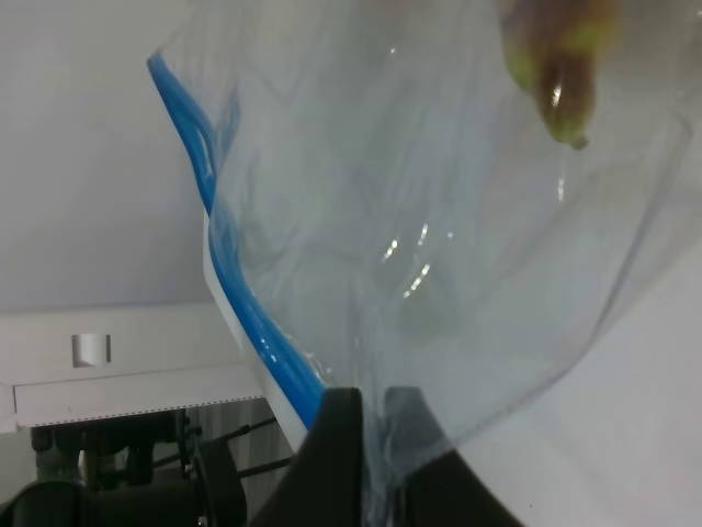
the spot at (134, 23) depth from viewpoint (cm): 75.8
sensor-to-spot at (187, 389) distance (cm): 131.6
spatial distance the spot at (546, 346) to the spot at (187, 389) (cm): 115.2
